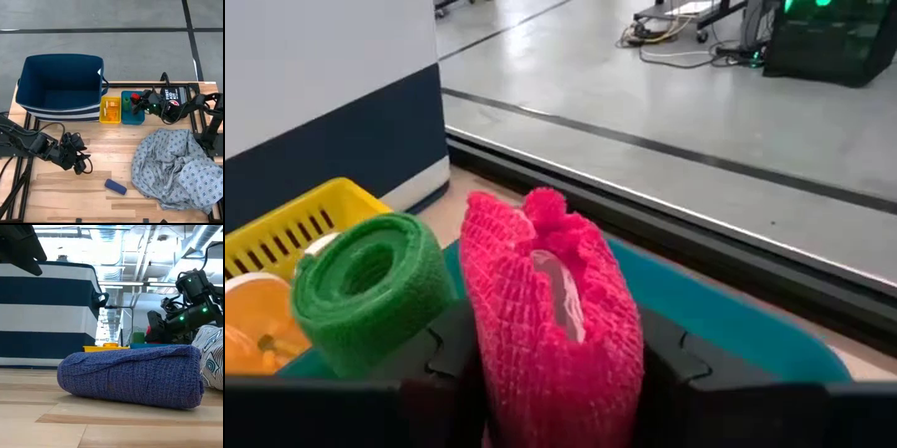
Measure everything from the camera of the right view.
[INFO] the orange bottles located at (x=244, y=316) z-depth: 18.8 centimeters
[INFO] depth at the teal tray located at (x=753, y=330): 12.3 centimeters
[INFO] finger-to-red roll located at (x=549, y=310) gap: 4.2 centimeters
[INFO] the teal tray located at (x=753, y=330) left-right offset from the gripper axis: 6.6 centimeters to the right
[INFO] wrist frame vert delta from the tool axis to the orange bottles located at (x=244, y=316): 5.0 centimeters down
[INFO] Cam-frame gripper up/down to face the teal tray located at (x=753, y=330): down
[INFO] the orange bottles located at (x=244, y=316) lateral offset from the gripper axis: 13.2 centimeters to the left
